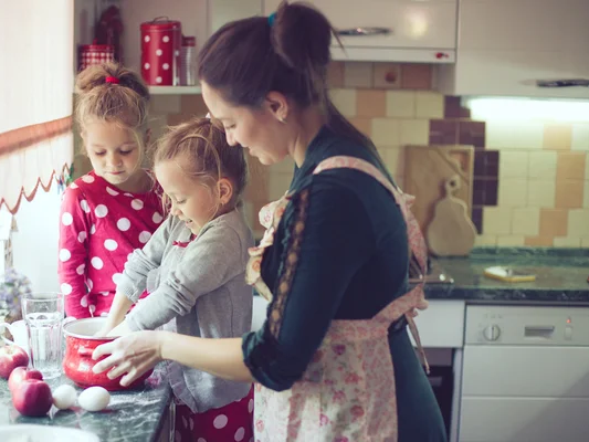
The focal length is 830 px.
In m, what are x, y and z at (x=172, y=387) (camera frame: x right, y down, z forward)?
(-0.24, 0.33, 1.67)

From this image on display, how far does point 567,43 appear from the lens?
2.92m

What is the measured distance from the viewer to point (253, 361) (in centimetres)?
126

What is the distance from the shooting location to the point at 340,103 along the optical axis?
3.25 m

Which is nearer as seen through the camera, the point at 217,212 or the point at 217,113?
the point at 217,113

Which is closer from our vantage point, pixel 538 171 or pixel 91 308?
pixel 91 308

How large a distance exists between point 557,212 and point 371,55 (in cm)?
107

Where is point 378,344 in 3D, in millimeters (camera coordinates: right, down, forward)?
(137, 201, 1356)

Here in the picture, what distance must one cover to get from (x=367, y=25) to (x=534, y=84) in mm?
621

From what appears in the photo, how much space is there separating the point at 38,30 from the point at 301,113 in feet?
2.41

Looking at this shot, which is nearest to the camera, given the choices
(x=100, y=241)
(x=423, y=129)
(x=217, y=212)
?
(x=217, y=212)

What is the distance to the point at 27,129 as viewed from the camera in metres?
1.59

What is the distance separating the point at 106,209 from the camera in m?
2.02

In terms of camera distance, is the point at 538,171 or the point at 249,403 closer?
the point at 249,403

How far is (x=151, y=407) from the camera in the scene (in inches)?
58.6

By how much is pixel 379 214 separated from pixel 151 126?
83.1 inches

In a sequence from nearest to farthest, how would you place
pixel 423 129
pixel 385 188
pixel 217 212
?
pixel 385 188
pixel 217 212
pixel 423 129

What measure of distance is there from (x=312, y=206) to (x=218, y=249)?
0.45 meters

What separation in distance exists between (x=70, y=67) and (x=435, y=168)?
5.01ft

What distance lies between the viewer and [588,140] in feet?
10.9

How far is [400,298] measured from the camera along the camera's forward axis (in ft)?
4.46

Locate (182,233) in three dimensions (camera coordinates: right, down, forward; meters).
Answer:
(-0.24, 0.03, 1.76)

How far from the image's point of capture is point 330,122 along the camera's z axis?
1.34 metres
